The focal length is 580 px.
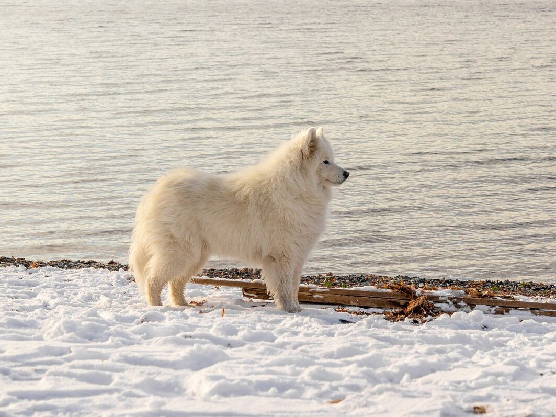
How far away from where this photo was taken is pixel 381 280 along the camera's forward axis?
8.73 m

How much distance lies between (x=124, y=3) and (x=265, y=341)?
71.4m

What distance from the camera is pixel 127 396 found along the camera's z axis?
383cm

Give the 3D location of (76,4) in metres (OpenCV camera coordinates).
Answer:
(-24.01, -24.25, 68.65)

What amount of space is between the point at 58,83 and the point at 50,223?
16.8 meters

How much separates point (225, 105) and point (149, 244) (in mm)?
16900

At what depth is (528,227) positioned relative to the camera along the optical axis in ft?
38.7

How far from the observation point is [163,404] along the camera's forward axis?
3732 mm

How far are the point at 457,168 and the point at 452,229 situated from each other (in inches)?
171

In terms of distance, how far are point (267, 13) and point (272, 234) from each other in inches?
2089

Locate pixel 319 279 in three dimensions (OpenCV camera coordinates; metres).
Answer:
(0.64, 1.10, 8.99)

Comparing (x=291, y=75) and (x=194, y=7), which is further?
(x=194, y=7)

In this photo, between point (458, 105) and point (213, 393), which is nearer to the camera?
point (213, 393)

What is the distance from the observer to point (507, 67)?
29.4m

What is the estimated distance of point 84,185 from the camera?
14565 mm

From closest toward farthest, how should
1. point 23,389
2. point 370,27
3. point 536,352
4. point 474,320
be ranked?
point 23,389, point 536,352, point 474,320, point 370,27

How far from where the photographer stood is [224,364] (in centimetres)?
439

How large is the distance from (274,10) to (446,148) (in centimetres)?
4547

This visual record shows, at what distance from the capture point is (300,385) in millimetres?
4074

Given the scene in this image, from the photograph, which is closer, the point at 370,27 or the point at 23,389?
the point at 23,389

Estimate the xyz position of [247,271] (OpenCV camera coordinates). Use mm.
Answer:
(-499, 1032, 9540)

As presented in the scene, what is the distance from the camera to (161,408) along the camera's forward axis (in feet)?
12.1

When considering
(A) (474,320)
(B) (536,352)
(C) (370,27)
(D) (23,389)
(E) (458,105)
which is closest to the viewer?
(D) (23,389)
